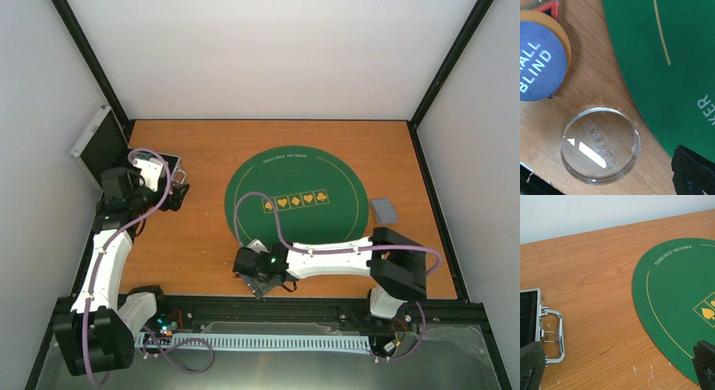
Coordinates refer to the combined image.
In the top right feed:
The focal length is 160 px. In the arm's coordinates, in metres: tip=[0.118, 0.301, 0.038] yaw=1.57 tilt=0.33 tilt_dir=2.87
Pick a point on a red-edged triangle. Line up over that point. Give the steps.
Red-edged triangle: at (549, 7)
Going straight down, the gripper lands at: (592, 130)
Offset right in the picture ≈ -0.027 m
Offset up in the picture ≈ 0.087 m
Picture right, in the arm's axes = (cos(yaw), sin(yaw)) = (cos(1.57), sin(1.57)) = (0.001, 1.000)
Picture up, in the arm's axes = (-sin(yaw), cos(yaw)) = (-1.000, 0.001)
Move = offset right * picture right + offset up * picture up = -0.027 * (0.001, 1.000) + 0.087 * (-1.000, 0.001) = (-0.087, -0.027) m
Target = tip + move = (0.118, 0.301) + (-0.087, -0.027) = (0.031, 0.274) m
Distance to move = sqrt((-0.087)^2 + (-0.027)^2) = 0.091 m
Lined up before moving (within 0.02 m)? 0.091 >= 0.02, so no
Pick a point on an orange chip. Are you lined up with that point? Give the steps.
Orange chip: at (563, 35)
Going straight down, the gripper lands at: (592, 130)
Offset right in the picture ≈ -0.018 m
Offset up in the picture ≈ 0.068 m
Picture right, in the arm's axes = (cos(yaw), sin(yaw)) = (cos(1.57), sin(1.57)) = (0.001, 1.000)
Picture up, in the arm's axes = (-sin(yaw), cos(yaw)) = (-1.000, 0.001)
Move = offset right * picture right + offset up * picture up = -0.018 * (0.001, 1.000) + 0.068 * (-1.000, 0.001) = (-0.068, -0.018) m
Target = tip + move = (0.118, 0.301) + (-0.068, -0.018) = (0.050, 0.283) m
Distance to move = sqrt((-0.068)^2 + (-0.018)^2) = 0.070 m
Lined up (within 0.02 m)? 0.070 >= 0.02, so no
